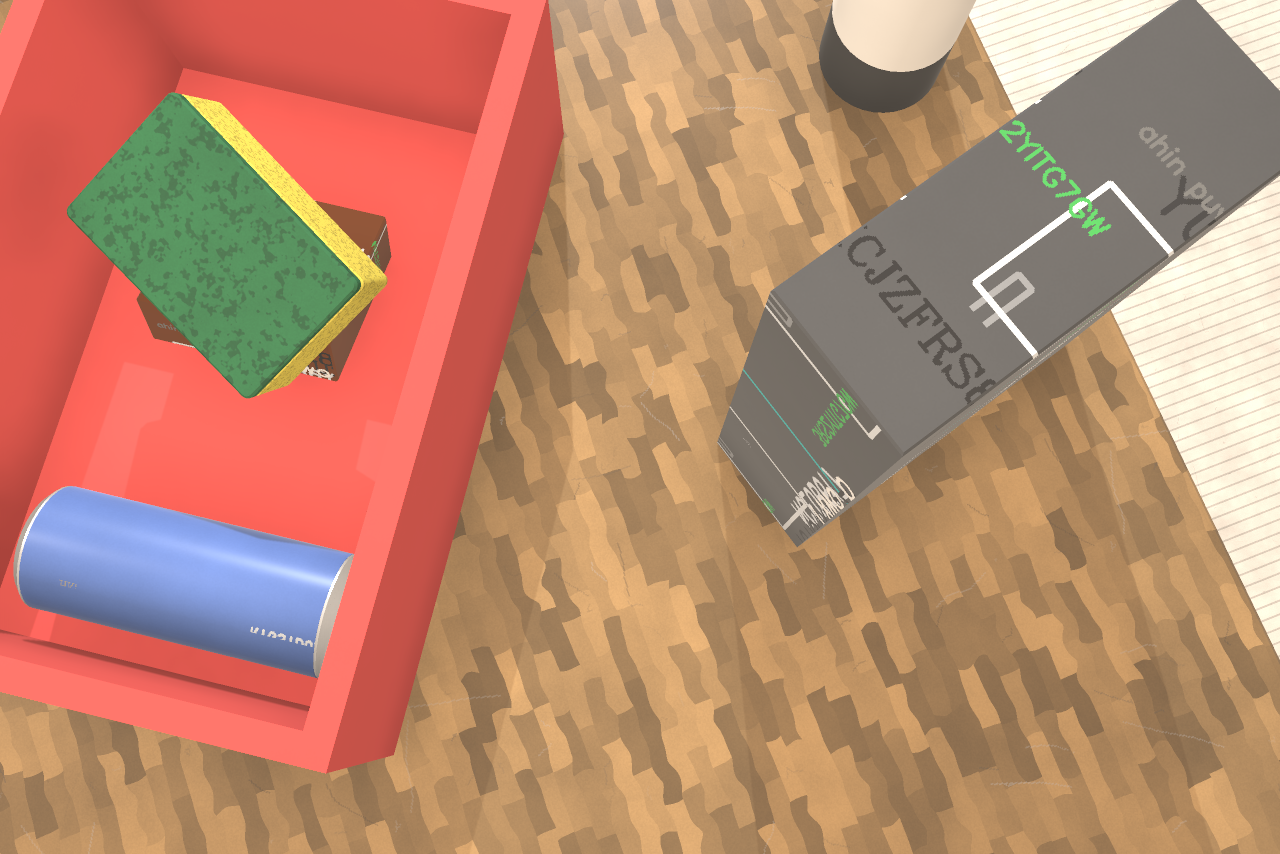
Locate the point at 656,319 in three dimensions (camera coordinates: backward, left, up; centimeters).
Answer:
(-56.6, -0.8, 5.1)

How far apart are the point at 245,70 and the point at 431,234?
11.9 centimetres

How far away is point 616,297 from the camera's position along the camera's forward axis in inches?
22.38

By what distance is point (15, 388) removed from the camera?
1.670ft

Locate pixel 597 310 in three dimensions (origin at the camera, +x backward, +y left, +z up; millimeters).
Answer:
(-567, 20, 55)

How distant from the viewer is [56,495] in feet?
1.64

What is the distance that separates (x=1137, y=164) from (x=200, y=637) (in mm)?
386

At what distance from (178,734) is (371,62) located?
29.7 cm

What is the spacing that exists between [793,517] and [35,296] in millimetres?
333

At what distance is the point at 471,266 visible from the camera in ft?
1.47

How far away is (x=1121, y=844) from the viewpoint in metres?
0.52

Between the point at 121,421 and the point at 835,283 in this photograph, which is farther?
the point at 121,421

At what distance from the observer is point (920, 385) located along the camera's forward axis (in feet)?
1.11

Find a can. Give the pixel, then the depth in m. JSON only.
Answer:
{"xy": [181, 578], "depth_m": 0.483}

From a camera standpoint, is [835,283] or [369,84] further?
[369,84]

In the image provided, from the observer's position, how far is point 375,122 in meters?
0.58

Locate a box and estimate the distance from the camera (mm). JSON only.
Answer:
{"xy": [997, 264], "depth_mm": 345}

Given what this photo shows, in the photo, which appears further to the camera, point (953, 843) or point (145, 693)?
point (953, 843)

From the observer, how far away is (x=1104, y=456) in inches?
21.82
